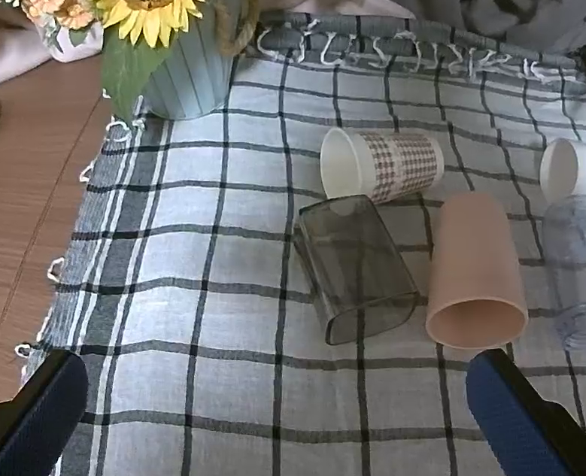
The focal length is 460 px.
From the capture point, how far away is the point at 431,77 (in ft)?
1.725

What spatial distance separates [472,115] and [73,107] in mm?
466

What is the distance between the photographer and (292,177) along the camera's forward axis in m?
0.423

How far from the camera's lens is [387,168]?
0.361 meters

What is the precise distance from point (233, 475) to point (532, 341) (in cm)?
24.8

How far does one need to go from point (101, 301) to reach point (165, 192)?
12.0cm

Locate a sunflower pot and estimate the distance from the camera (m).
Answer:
(183, 65), 0.404 m

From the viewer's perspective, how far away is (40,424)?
0.079 meters

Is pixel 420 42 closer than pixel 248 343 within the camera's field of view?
No

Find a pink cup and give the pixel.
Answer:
[476, 278]

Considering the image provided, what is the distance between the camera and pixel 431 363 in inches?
12.63

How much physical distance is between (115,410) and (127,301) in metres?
0.086

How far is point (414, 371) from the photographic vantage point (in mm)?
317

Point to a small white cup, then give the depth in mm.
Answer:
(578, 168), 366 mm

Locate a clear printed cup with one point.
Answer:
(584, 273)

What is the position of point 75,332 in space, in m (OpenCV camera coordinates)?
(-0.165, 0.073, 0.321)

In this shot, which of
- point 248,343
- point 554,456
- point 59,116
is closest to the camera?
point 554,456

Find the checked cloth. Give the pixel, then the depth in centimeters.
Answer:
(252,435), 28.8 centimeters

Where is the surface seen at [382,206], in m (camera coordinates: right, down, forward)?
(0.080, -0.028, 0.407)

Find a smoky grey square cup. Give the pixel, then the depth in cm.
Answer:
(354, 267), 30.5 cm

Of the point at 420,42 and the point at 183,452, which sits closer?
the point at 183,452

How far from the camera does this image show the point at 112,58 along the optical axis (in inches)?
13.44

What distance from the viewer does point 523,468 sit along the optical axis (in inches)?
2.99
